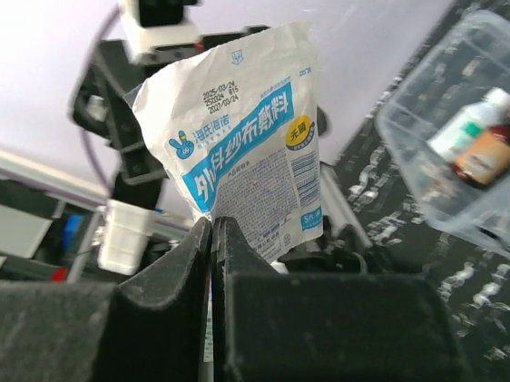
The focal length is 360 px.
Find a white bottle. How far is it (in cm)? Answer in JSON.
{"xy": [475, 117], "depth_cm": 43.0}
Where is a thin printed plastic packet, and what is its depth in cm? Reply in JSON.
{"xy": [226, 115], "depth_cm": 13.3}
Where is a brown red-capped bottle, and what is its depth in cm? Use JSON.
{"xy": [496, 149], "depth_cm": 39.4}
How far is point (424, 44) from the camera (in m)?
0.639
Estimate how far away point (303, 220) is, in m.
0.192
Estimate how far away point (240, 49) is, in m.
0.137
